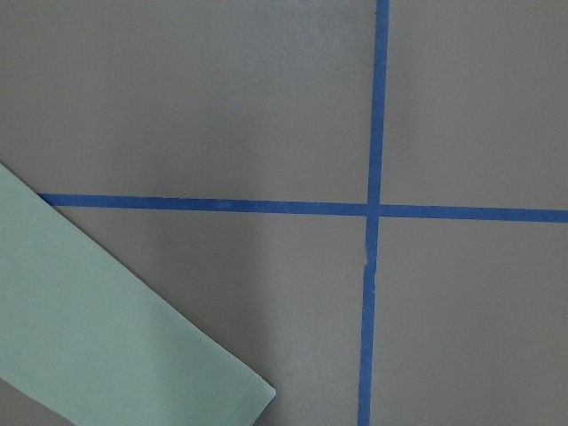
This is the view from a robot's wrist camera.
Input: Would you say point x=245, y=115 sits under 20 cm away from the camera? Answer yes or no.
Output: no
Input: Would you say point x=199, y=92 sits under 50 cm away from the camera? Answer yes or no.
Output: yes
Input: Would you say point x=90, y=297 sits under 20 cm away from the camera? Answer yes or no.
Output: no
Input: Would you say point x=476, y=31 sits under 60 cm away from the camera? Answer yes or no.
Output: yes
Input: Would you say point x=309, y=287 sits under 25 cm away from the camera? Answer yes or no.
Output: no
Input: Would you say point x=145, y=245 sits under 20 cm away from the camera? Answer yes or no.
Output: no
